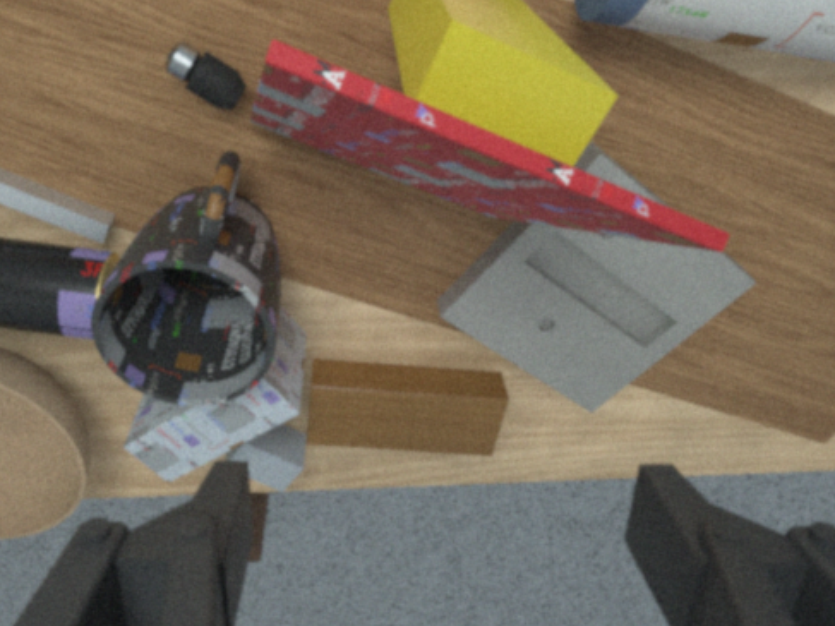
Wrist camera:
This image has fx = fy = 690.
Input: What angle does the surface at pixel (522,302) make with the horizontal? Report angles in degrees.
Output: ~0°.
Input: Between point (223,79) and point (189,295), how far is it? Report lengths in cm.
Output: ~13.7 centimeters.
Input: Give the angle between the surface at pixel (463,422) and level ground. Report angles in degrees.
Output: ~0°.
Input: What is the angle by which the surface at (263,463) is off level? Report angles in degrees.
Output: ~1°.
